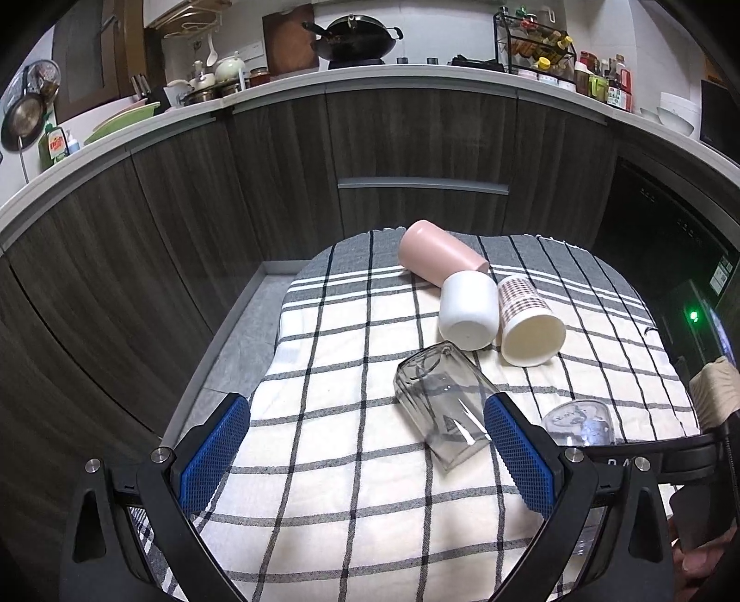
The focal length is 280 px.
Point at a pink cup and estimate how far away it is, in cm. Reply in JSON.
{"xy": [433, 253], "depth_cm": 33.9}
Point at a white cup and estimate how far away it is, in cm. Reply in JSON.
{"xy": [468, 302], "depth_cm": 26.8}
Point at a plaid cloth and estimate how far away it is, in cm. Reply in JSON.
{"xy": [332, 502], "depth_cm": 19.2}
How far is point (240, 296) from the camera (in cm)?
104.3
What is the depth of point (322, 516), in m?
0.183
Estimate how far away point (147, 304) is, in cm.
56.5
